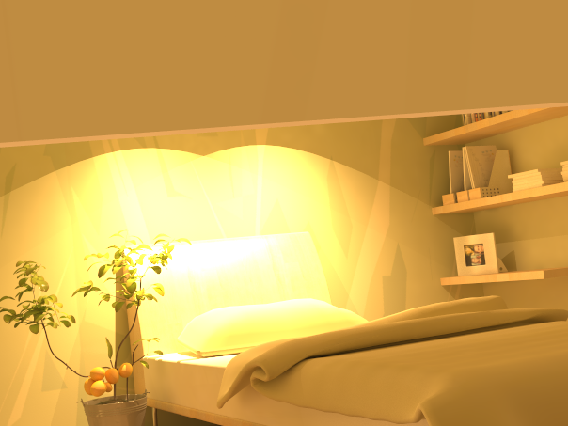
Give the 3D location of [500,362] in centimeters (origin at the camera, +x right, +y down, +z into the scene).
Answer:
(50, 35, 198)

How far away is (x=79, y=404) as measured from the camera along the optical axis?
12.2 ft

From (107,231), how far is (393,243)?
1.64 metres

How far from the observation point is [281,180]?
437 centimetres

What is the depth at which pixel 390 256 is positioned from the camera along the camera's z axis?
4.65 metres

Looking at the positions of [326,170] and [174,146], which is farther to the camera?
[326,170]

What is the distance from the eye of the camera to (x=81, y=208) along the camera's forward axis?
3819 mm

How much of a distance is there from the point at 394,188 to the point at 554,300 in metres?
1.02

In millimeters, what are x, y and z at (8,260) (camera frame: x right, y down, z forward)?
(-1224, 213, 3625)

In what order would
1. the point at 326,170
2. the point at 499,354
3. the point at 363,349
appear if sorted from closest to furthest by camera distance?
the point at 499,354, the point at 363,349, the point at 326,170

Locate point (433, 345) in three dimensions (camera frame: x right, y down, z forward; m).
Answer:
(0.44, 0.39, 2.52)

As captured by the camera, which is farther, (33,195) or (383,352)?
(33,195)

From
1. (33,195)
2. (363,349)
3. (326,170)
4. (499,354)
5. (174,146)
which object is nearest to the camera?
(499,354)

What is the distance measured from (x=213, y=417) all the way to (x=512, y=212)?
2390mm

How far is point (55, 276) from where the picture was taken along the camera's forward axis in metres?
3.72

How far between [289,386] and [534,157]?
2.64m

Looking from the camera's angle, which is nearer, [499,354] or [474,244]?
[499,354]

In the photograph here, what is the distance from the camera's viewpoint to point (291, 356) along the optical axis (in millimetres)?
2431

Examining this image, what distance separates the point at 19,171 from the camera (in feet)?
12.1

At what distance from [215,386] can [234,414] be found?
158 millimetres

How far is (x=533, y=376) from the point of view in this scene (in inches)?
75.1

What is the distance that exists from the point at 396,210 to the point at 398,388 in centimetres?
276

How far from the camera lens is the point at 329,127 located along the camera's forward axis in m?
4.55
